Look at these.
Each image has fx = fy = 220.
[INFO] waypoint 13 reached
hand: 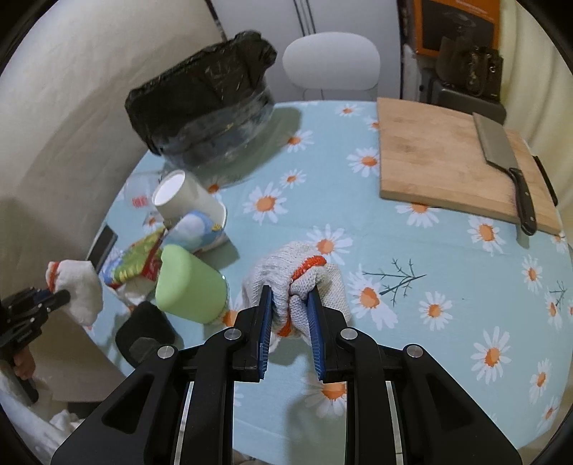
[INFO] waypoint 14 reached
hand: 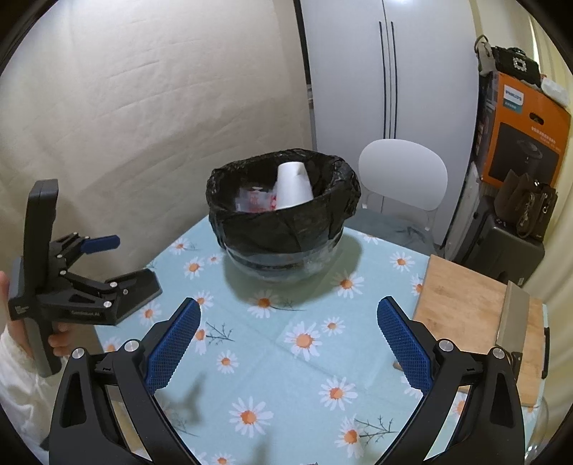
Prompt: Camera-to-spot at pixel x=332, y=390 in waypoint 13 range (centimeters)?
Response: ~17.1 cm.

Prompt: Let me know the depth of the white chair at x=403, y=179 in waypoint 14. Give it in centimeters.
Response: ~81.5 cm.

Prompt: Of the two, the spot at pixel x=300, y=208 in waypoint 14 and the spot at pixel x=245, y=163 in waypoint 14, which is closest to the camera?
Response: The spot at pixel x=300, y=208 in waypoint 14.

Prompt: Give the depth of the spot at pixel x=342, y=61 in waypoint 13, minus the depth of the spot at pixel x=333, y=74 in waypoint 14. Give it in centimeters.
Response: -35.7 cm.

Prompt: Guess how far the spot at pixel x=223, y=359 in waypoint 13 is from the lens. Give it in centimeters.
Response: ~6.1 cm.

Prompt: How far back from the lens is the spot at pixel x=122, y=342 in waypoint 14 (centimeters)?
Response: ~33.6 cm.

